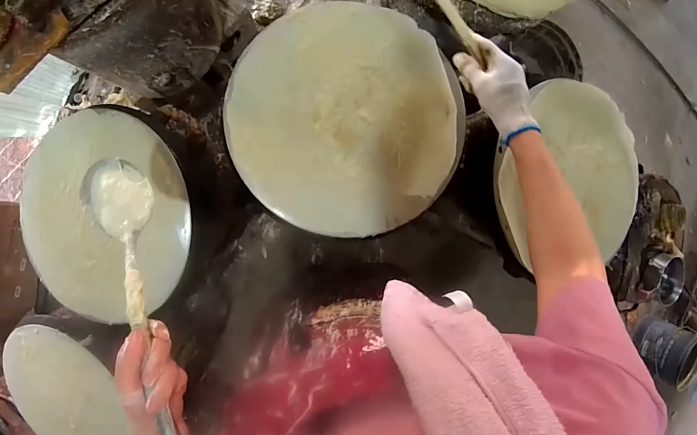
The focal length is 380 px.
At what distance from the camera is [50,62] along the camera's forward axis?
33.63 inches

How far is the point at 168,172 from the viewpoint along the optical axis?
21.25 inches

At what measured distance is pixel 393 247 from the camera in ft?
4.464

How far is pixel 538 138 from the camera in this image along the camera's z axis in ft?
1.395

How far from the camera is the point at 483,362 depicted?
265mm

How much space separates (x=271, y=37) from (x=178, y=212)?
32.0cm

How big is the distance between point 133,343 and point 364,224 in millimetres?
380

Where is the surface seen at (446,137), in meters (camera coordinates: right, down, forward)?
(0.160, -0.128, 0.585)

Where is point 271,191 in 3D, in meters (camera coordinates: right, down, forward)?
(-0.117, -0.039, 0.565)

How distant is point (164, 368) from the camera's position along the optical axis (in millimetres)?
300

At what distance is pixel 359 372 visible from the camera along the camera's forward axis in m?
0.302

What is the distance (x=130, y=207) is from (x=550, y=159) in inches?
19.38

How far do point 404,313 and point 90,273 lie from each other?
53.3 cm

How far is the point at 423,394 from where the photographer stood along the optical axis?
24.5 centimetres

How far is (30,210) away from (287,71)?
1.802ft

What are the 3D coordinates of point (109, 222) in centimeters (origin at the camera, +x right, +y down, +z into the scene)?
(-26.8, 0.7, 36.2)

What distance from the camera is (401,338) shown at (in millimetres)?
318
